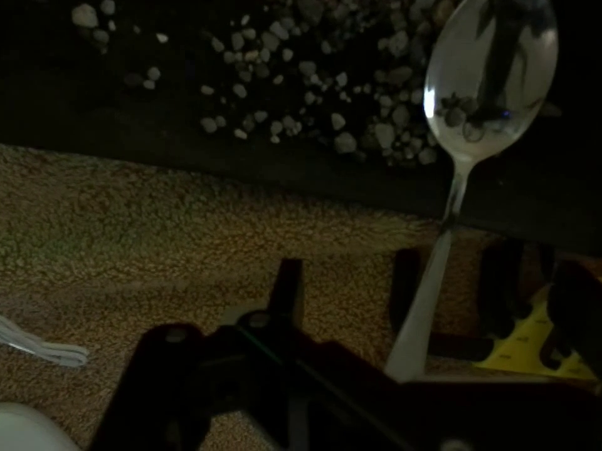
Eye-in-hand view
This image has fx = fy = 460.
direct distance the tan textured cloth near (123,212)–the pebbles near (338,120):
10.3 centimetres.
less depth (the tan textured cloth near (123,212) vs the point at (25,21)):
The point at (25,21).
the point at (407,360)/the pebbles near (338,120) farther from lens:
The point at (407,360).
